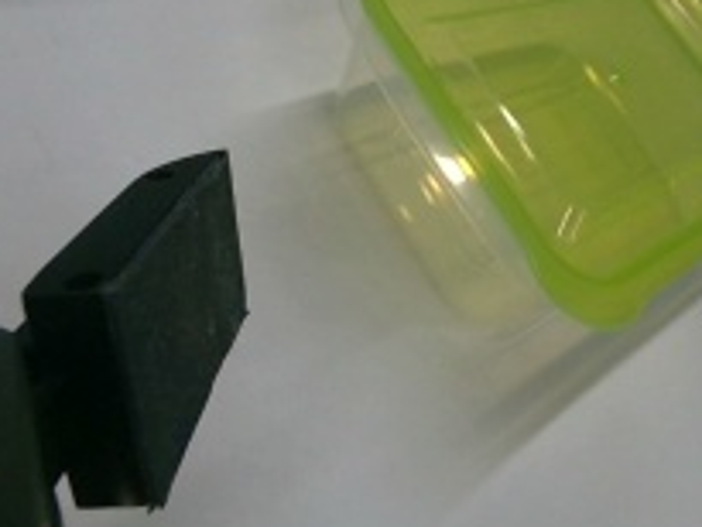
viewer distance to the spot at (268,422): 7 inches.
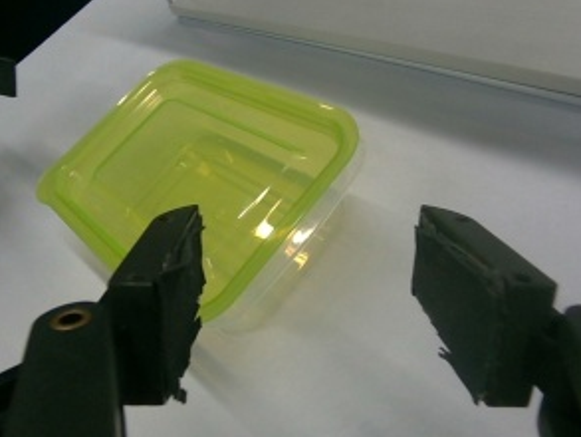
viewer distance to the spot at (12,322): 10 inches.
